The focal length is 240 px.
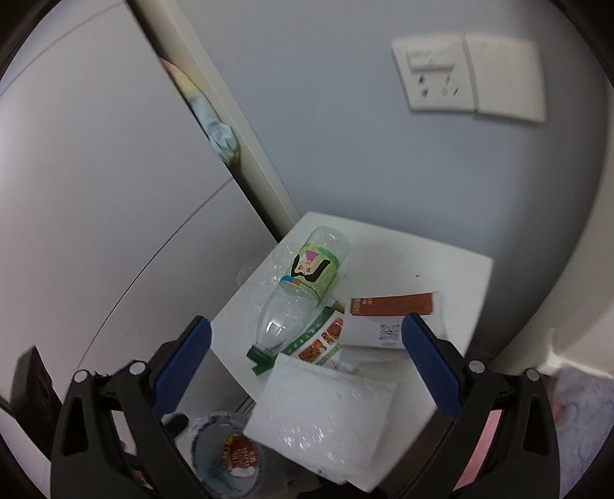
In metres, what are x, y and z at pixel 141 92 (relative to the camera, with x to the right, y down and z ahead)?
(-0.308, -0.302, 0.275)

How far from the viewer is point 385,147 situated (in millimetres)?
285

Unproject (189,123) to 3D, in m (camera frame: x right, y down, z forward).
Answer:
(-0.228, -0.257, 0.366)

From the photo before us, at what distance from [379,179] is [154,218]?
0.407 metres

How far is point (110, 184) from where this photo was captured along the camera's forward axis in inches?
11.87

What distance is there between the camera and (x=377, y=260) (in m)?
0.343

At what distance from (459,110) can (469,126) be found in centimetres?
2.1

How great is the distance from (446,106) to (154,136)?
0.464m

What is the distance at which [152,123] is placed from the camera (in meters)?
0.316

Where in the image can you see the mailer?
[330,411]

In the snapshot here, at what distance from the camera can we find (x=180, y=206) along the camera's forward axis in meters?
0.409

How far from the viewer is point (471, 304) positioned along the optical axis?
0.740 ft

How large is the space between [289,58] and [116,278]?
491 mm

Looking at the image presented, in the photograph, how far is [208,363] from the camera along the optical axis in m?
0.540

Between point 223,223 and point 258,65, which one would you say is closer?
point 258,65

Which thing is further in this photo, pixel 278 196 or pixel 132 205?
pixel 278 196

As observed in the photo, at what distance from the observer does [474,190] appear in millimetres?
230

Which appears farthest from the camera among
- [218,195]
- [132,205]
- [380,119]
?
[218,195]
